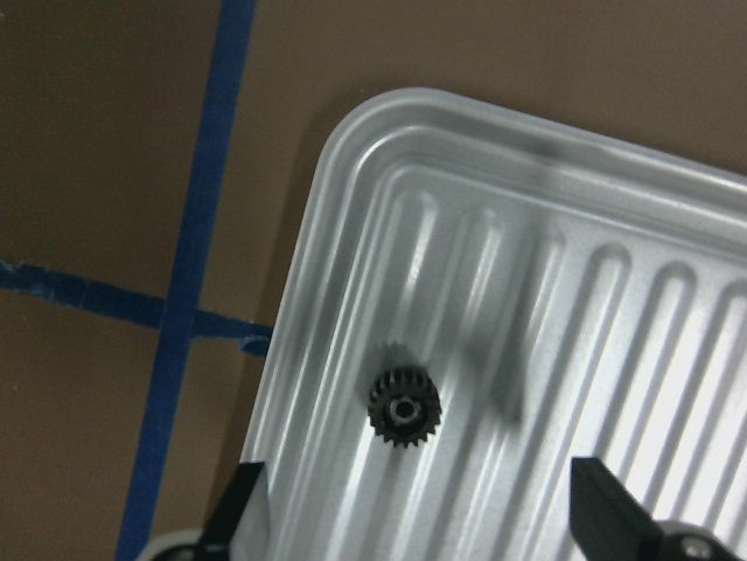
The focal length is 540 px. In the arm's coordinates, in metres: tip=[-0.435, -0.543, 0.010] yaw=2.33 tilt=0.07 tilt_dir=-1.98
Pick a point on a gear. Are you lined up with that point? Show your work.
Gear: at (403, 396)
Going straight down, the gripper lands at: (414, 461)
Offset right in the image ≈ -0.003 m
Offset up in the image ≈ 0.024 m
Image right, in the arm's axes = (cos(yaw), sin(yaw)) = (cos(2.33), sin(2.33)) = (-0.688, 0.725)
Image up, in the arm's axes = (-sin(yaw), cos(yaw)) = (-0.725, -0.688)
Move = offset right × image right + offset up × image up = -0.003 × (-0.688, 0.725) + 0.024 × (-0.725, -0.688) = (-0.015, -0.019) m
Target = tip + move = (-0.435, -0.543) + (-0.015, -0.019) = (-0.450, -0.562) m
Length of the move = √((-0.015)² + (-0.019)²) = 0.024 m
Lined up (within 0.02 m)? 0.024 ≥ 0.02, so no
